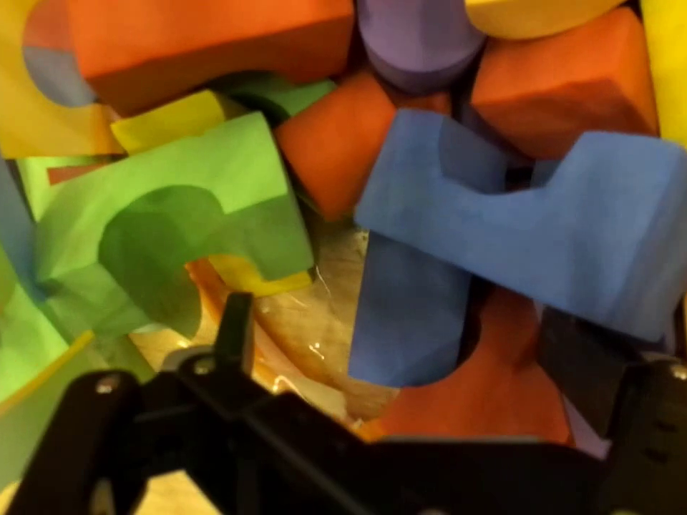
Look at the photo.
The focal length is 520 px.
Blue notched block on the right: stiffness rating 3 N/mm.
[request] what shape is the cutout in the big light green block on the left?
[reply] It's a rounded arch, roughly a half circle.
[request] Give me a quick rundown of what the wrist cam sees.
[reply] A jumbled pile of colourful toy building blocks in green, blue, orange, yellow and purple fills most of the view. Some shiny wood-coloured surface shows through a gap in the middle. Black gripper parts run along the bottom edge.
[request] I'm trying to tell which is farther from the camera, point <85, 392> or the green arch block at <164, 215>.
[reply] The green arch block at <164, 215>
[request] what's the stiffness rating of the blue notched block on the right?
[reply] Its stiffness rating is 3 N/mm.
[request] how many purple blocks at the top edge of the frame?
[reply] There is one purple block at the top edge.
